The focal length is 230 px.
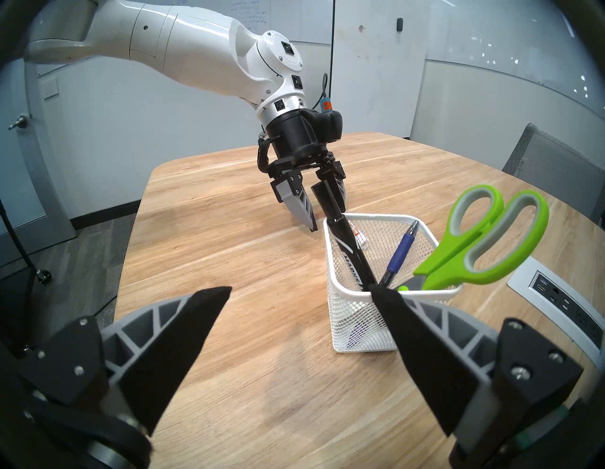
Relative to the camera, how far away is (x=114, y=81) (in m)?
1.27

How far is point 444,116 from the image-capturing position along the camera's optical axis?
224.5cm

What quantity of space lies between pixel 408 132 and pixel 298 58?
278.2cm

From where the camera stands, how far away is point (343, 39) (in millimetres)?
1679

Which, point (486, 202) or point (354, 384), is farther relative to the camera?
point (486, 202)

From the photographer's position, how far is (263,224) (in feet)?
1.30

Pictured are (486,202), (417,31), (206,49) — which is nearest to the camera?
(206,49)

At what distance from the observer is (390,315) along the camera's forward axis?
9.4 centimetres

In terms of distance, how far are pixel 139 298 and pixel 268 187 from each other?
0.34 metres

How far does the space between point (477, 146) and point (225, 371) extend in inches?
109.46

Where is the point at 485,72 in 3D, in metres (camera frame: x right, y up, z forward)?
(1.749, 1.455, 1.725)

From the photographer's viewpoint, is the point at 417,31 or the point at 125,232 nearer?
the point at 125,232

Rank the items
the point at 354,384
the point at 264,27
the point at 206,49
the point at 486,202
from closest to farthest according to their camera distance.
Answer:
the point at 354,384 < the point at 206,49 < the point at 486,202 < the point at 264,27

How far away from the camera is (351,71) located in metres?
1.86

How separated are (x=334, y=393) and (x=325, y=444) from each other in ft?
0.14

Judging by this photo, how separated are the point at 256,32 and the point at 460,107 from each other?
2.05 m

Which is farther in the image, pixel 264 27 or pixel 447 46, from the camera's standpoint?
pixel 447 46

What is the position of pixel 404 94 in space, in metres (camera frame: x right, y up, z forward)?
(1.112, 1.405, 2.258)

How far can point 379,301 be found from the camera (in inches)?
4.06

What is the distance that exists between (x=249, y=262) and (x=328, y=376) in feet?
0.59

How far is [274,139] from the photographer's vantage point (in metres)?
0.31

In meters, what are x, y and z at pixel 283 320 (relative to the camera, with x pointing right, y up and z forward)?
(-0.017, -0.101, 0.247)

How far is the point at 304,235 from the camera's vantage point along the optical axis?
37.2 centimetres
